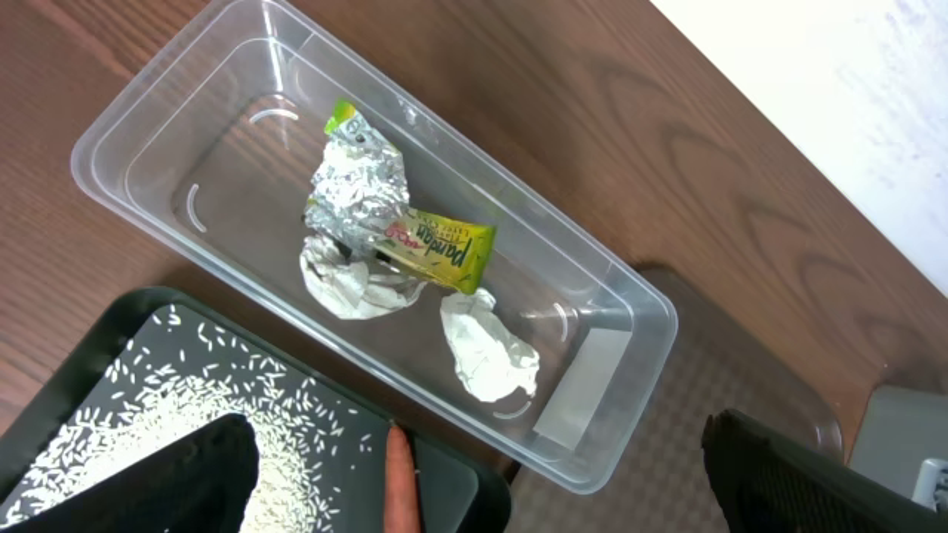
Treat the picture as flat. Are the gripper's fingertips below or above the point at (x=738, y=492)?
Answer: Above.
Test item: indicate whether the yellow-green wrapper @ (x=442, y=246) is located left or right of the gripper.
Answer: Left.
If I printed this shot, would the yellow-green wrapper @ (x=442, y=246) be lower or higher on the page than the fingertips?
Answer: Higher.
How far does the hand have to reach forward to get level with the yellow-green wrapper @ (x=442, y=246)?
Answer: Roughly 225 mm.
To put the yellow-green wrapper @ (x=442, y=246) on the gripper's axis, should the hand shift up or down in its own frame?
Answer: Down.
